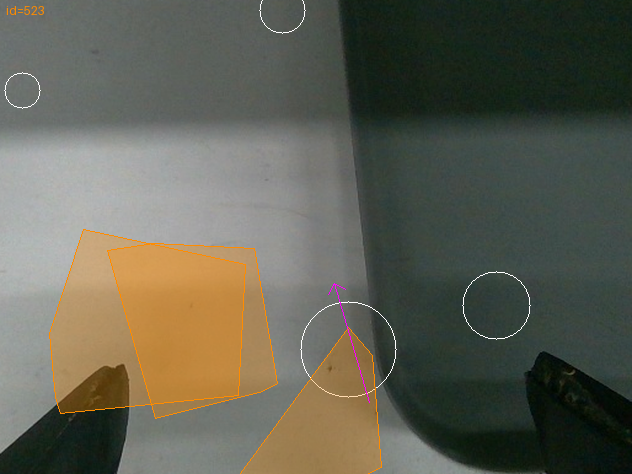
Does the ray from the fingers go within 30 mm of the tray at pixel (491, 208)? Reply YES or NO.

NO

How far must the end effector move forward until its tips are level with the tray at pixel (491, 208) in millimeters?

57

